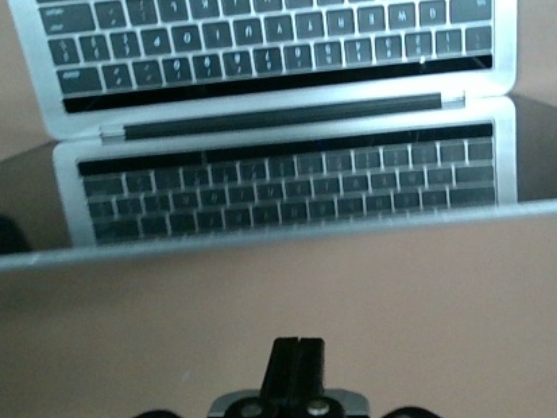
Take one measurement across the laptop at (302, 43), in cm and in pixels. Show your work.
True size ≈ 30.3 cm
Edge pixels: (22, 43), (515, 43)
Size in pixels = 515 - 22 = 493 px
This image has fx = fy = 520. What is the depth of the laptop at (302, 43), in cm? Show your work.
Distance = focal length * true size / size in pixels = 520 * 30.3 / 493 = 32.0 cm
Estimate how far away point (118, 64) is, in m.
0.320
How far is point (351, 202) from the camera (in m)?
0.228
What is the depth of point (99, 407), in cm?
41.8
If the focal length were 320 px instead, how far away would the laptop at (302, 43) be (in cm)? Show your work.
Distance = focal length * true size / size in pixels = 320 * 30.3 / 493 = 19.7 cm
